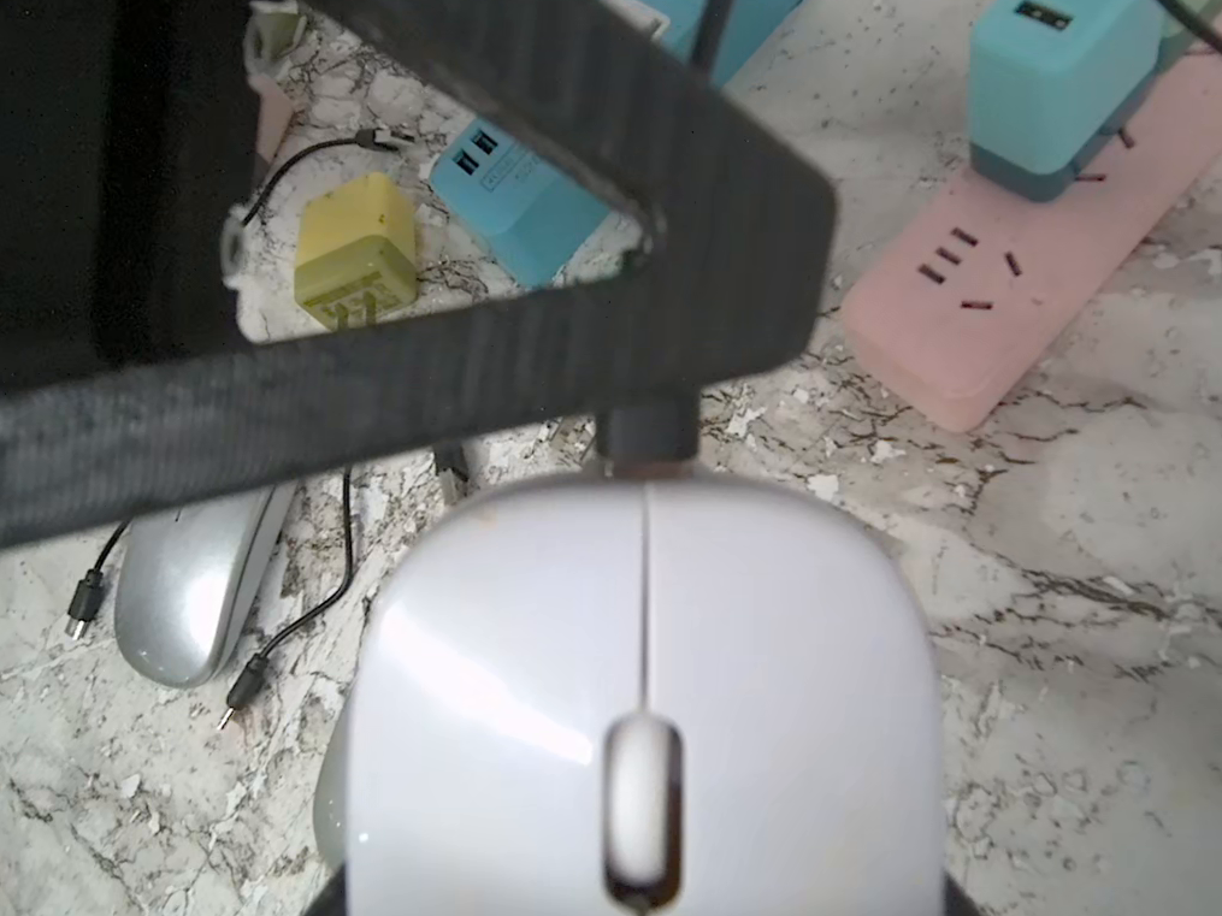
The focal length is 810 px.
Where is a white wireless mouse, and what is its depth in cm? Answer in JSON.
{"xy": [642, 716], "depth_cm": 6.9}
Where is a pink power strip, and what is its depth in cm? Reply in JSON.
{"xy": [995, 265], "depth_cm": 20.6}
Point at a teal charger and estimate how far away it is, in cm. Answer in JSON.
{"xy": [521, 205], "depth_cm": 27.0}
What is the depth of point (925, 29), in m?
0.272
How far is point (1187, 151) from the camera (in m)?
0.198
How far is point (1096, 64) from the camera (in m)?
0.174
